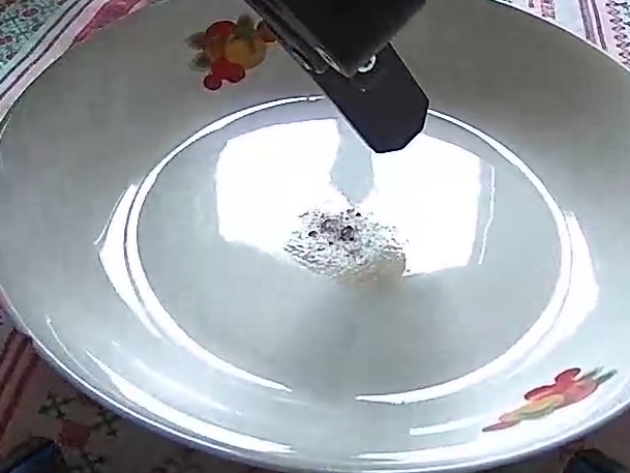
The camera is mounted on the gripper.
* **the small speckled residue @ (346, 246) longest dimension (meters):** 0.03
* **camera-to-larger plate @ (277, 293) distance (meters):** 0.19
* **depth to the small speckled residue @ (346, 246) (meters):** 0.20
